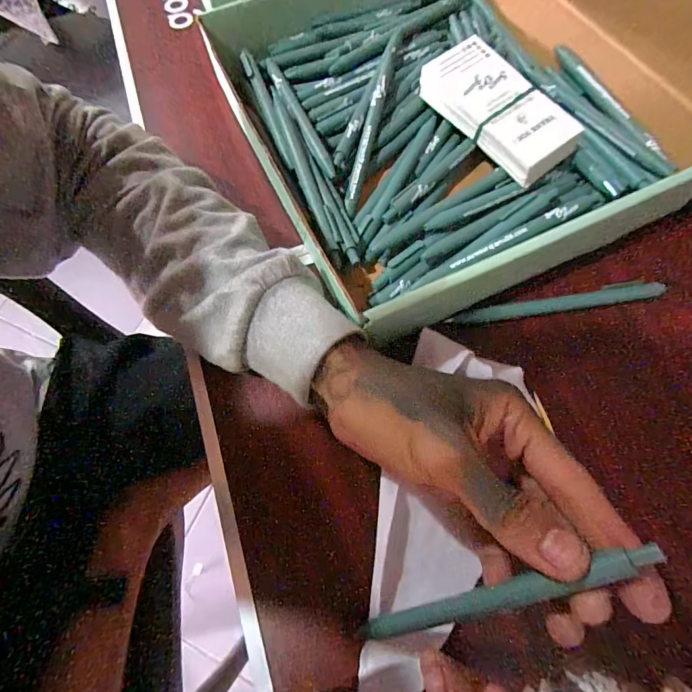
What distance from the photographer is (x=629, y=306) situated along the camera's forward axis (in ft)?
0.841

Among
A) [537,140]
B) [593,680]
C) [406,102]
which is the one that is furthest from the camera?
[406,102]

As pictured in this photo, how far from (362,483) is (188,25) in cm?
45.8

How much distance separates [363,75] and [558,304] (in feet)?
0.789

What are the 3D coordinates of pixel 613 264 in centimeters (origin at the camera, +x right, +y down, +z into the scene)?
(18.1, -5.5, 26.2)

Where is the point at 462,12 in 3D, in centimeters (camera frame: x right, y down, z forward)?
(9.8, -27.9, 32.4)

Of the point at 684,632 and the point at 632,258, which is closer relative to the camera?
the point at 684,632

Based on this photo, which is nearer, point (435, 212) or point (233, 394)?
point (233, 394)

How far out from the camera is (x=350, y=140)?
28.7 cm

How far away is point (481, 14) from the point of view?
1.056 feet

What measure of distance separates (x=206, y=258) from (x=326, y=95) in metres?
0.191

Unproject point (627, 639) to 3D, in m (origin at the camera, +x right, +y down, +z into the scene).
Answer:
(0.145, 0.151, 0.199)

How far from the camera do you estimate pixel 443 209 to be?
269 mm

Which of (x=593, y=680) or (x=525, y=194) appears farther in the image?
(x=525, y=194)

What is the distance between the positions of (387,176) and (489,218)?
8.3 cm

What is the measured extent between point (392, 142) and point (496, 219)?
0.334 ft

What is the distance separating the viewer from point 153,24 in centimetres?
38.9

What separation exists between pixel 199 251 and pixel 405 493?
18.3 cm

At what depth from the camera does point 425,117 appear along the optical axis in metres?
0.297

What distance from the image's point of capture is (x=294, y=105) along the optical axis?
304 mm

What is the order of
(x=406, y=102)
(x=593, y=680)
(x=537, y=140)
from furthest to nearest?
(x=406, y=102)
(x=537, y=140)
(x=593, y=680)

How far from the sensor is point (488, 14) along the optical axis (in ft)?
1.050

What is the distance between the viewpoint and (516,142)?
262 mm
